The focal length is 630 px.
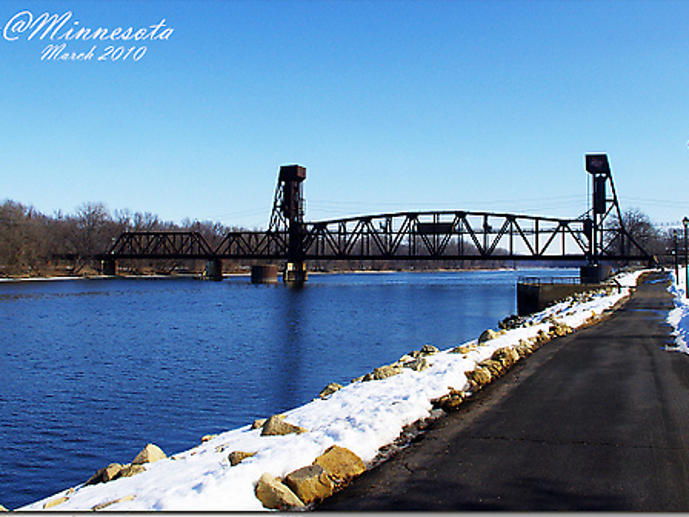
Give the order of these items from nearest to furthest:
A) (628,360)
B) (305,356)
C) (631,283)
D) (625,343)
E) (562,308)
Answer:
(628,360), (625,343), (305,356), (562,308), (631,283)

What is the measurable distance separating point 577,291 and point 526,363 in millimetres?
44971

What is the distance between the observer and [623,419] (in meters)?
9.82

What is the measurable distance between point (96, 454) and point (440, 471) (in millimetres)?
10426

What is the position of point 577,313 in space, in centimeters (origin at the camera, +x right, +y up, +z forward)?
(1122, -263, 3020)

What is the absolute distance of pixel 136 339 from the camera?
38.1m

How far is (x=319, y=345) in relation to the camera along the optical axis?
34.8 metres

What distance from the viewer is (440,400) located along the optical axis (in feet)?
36.8

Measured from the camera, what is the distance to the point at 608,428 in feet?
30.4

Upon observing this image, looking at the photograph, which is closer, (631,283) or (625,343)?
(625,343)

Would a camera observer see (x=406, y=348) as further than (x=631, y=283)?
No

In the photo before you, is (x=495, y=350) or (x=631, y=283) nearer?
(x=495, y=350)

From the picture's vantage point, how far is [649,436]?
28.9ft

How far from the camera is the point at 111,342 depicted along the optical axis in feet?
120

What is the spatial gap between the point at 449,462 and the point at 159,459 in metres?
4.74

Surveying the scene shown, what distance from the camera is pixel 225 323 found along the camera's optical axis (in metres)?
47.6

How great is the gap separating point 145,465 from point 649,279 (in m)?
79.2

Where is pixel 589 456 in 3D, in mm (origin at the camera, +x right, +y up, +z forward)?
(3092, -2491, 7903)

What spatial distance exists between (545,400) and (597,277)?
6988 centimetres

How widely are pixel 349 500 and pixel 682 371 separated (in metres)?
10.3

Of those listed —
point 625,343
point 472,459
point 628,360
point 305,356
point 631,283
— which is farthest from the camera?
point 631,283

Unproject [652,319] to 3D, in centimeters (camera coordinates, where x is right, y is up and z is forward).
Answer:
(1334, -263, 2706)

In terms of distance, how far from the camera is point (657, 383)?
41.5 ft
